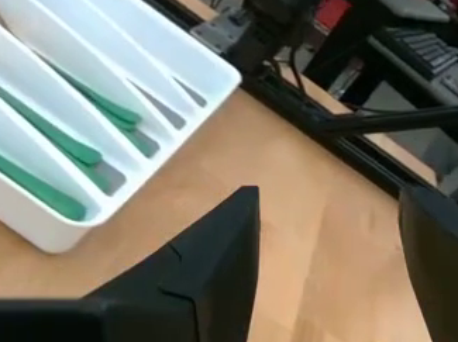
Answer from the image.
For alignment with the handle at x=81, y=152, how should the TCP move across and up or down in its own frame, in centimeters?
left: 16.7 centimeters; down: 8.0 centimeters

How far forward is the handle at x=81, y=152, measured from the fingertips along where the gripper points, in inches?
~8.8 inches

